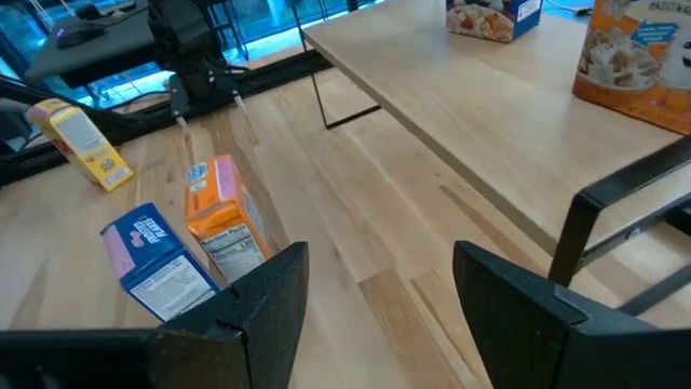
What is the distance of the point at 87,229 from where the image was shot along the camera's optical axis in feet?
1.511

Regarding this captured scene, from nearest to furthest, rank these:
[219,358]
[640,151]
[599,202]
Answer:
[219,358]
[599,202]
[640,151]

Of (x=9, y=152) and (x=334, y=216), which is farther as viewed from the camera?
(x=9, y=152)

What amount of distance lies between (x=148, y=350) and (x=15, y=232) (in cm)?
63.5

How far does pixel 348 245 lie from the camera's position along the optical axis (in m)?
0.365

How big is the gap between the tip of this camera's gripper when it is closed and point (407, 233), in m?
0.258

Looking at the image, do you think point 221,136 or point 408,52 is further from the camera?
point 221,136

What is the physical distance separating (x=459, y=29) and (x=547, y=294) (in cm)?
33.1

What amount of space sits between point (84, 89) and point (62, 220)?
0.562 meters

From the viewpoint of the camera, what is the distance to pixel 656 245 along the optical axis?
0.994 ft

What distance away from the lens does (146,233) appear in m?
0.244

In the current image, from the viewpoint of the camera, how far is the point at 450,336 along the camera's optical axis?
279mm

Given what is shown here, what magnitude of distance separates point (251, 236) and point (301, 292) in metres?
0.192

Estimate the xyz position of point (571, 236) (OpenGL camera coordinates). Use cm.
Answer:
(9.2, -1.7, -14.5)

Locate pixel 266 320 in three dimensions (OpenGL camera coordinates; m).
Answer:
(-0.017, -0.025, -0.069)

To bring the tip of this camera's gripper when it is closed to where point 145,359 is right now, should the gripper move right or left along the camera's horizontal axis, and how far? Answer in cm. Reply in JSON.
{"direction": "left", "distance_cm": 3.2}

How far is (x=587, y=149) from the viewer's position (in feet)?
0.635

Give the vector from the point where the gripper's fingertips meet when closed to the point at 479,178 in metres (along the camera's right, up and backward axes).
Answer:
(0.061, 0.027, -0.086)

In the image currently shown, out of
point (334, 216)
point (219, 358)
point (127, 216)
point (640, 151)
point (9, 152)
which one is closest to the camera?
point (219, 358)

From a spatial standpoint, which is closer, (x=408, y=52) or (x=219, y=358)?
(x=219, y=358)

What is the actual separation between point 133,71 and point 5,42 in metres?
2.920

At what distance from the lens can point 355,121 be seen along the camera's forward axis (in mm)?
535

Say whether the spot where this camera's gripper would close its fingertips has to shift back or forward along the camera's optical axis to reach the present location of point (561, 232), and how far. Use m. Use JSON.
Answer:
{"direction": "forward", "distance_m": 0.041}

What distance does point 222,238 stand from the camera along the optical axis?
26.2cm

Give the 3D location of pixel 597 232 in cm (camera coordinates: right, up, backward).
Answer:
(11.0, -1.7, -15.6)

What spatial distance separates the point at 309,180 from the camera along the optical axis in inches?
17.85

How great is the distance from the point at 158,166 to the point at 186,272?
369mm
